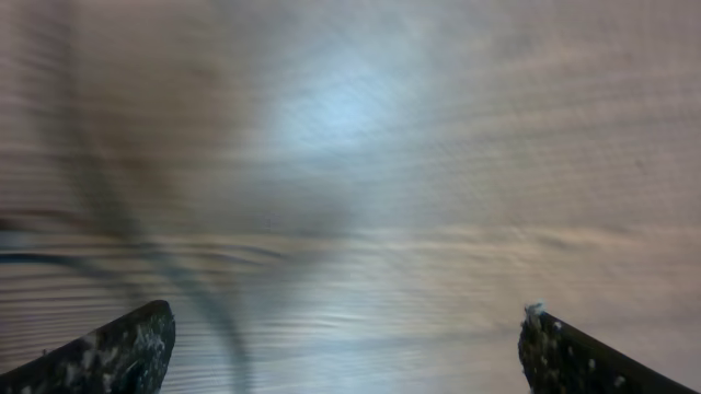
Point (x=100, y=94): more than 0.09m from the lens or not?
Yes.
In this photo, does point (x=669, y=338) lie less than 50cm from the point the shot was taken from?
Yes.
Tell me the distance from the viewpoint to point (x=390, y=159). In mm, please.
Approximately 220mm.
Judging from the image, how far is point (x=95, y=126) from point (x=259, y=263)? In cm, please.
Approximately 11.4cm.
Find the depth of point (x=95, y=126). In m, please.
Approximately 0.187m.
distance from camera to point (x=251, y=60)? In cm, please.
Approximately 19.7cm.
